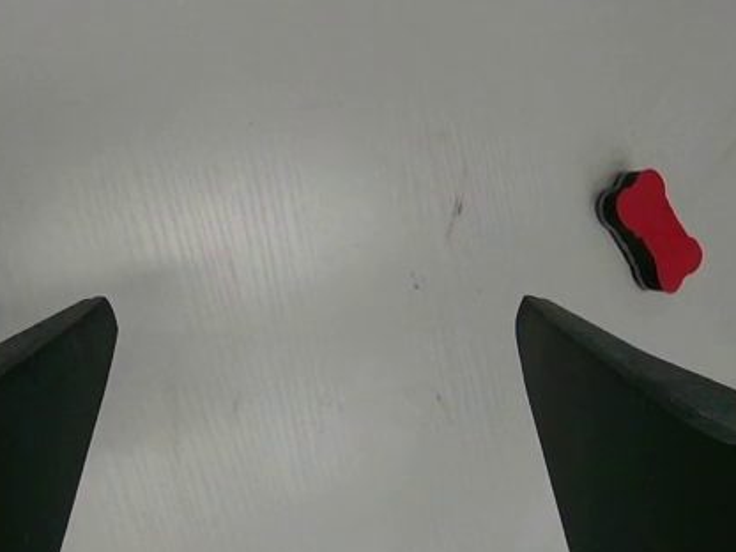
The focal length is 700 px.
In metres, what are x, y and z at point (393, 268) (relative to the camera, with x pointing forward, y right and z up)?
(0.352, 0.012, 0.004)

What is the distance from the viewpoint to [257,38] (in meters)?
0.312

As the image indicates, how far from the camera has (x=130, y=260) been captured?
0.292 meters

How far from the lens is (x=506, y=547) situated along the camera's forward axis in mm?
394

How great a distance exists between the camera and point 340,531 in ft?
1.134

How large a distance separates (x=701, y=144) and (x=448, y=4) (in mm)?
205

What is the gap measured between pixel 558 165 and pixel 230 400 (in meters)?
0.224

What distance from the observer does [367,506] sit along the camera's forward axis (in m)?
0.352

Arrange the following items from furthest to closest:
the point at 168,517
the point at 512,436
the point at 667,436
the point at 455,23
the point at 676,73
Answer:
the point at 676,73, the point at 512,436, the point at 455,23, the point at 168,517, the point at 667,436

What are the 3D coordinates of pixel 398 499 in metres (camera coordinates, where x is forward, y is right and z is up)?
(0.361, 0.015, -0.113)

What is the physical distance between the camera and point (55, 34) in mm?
272

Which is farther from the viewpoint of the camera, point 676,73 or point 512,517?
point 676,73

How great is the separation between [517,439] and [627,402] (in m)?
0.306

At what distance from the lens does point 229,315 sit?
31.3 cm

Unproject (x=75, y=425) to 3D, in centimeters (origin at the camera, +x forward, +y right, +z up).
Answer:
(12.6, -5.4, -2.8)

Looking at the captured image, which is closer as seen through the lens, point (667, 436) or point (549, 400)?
point (667, 436)

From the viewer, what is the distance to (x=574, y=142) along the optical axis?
405 millimetres

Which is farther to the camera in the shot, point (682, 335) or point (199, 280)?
point (682, 335)

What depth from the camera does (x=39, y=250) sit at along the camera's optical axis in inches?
10.81

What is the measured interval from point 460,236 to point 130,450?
0.636 feet

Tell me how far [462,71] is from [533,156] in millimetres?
64

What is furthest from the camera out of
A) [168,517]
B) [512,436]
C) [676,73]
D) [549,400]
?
[676,73]

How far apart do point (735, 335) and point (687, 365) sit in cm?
4.9
